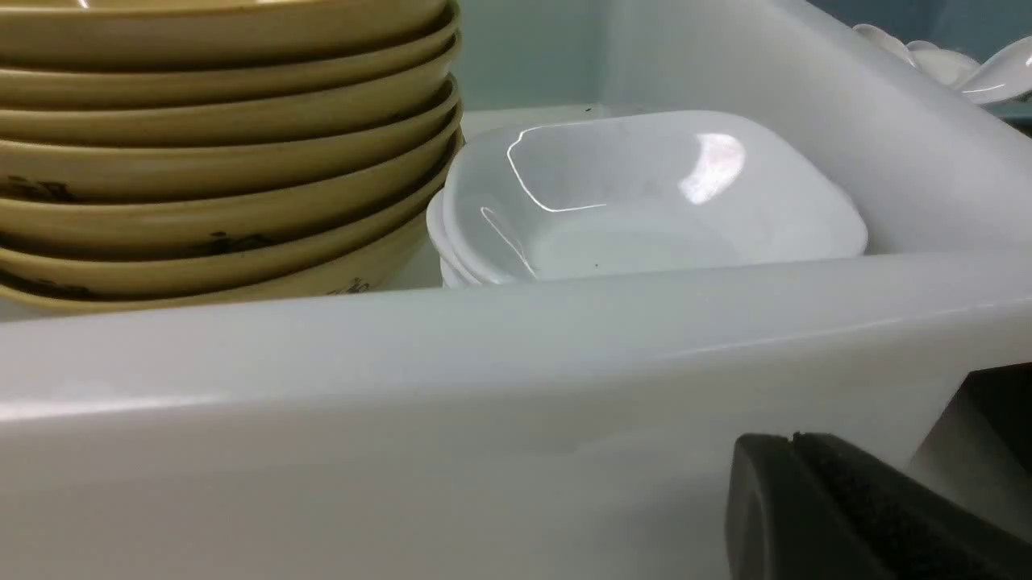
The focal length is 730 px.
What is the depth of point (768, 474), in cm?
10.0
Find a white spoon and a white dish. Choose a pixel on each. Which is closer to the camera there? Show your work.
White spoon: pixel (997, 83), depth ≈ 45.4 cm
White dish: pixel (661, 192), depth ≈ 25.8 cm
Depths: 25.8 < 45.4
Closer: white dish
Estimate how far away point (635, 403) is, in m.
0.137
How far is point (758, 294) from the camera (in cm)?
14.3
